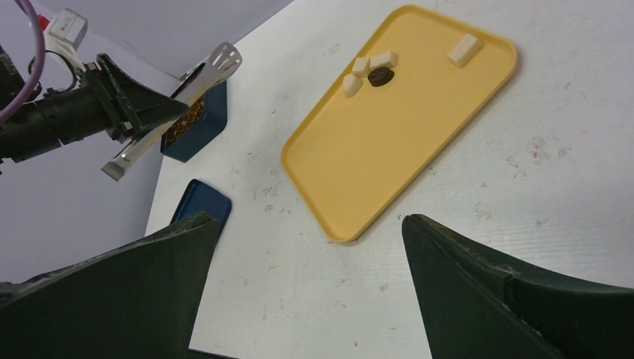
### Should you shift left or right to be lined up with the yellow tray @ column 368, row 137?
right

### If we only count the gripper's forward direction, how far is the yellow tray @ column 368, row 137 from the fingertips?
roughly 244 mm

